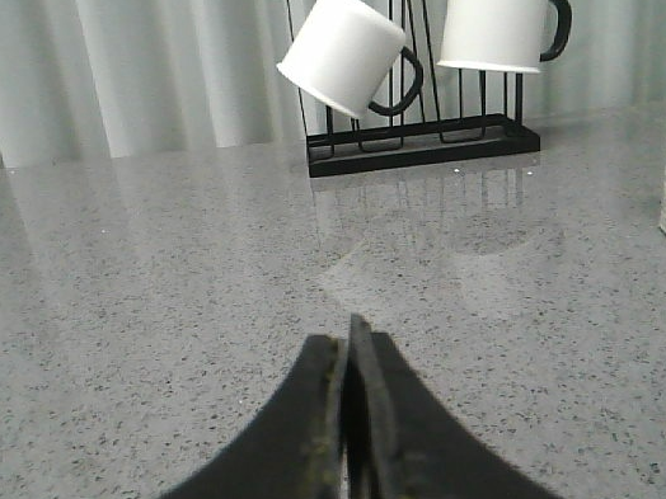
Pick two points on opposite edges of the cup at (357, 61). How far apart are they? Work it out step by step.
Real size ≈ 8.7 cm
Opposite edges: (329, 106), (385, 18)
Apparent size = sqrt((385 - 329)^2 + (106 - 18)^2) = 104 px
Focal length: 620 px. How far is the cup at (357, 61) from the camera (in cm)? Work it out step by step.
Depth = focal length * real size / apparent size = 620 * 8.7 / 104 = 51.9 cm
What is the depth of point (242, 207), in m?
0.542
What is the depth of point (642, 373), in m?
0.268
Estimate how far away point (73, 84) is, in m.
0.758
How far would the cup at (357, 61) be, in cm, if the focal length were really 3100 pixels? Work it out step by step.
Depth = focal length * real size / apparent size = 3100 * 8.7 / 104 = 259.3 cm
